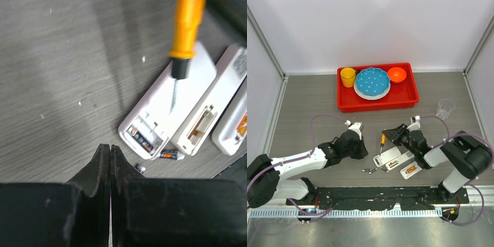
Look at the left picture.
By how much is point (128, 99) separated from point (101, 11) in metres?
0.08

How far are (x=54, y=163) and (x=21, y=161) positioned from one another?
0.03 m

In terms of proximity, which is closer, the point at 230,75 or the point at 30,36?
the point at 30,36

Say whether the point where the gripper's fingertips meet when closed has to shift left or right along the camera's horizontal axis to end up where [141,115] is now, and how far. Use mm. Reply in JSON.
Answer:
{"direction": "right", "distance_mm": 28}

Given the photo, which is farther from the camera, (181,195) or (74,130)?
(74,130)

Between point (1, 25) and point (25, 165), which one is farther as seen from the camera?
point (25, 165)

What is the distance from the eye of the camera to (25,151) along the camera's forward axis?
0.548 ft

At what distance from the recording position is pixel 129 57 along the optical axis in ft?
0.65

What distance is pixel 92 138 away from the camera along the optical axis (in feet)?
0.64

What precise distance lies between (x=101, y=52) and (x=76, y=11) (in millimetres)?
39

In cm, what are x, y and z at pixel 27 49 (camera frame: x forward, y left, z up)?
(15.5, 7.6, 5.9)

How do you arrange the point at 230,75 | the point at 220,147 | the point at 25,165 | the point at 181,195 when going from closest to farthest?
the point at 181,195 < the point at 25,165 < the point at 230,75 < the point at 220,147

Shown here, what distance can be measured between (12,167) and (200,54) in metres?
0.22

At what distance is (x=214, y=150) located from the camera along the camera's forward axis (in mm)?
287

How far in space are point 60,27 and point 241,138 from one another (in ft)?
0.84

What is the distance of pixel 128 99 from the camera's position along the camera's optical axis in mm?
206

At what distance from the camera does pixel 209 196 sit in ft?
0.11

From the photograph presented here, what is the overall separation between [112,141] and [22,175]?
88 millimetres

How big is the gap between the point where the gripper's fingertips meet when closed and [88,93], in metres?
0.06

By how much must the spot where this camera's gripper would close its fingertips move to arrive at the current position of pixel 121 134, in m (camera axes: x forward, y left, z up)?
(0.053, -0.008, 0.009)

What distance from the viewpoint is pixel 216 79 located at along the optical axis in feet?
0.78

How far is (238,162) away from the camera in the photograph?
0.32m

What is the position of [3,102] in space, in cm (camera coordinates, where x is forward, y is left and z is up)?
(15.3, 9.4, 1.6)

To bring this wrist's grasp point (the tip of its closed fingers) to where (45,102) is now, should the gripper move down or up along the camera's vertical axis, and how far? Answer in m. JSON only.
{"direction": "up", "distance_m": 0.037}

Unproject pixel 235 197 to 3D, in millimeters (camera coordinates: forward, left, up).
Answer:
(34, -18, -12)

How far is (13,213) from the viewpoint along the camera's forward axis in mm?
30

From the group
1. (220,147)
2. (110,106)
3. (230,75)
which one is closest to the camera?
(110,106)
